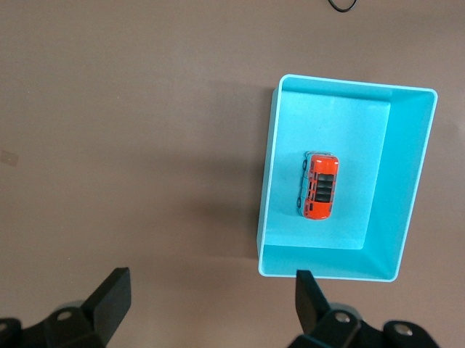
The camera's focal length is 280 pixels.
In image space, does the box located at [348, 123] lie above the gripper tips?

Yes.

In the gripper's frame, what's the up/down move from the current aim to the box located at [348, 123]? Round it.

Jog 0.11 metres up.

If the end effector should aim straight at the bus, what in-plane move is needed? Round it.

0.16 metres right and 0.00 metres up to line up with the bus.

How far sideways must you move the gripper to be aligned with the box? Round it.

Roughly 0.23 metres right.

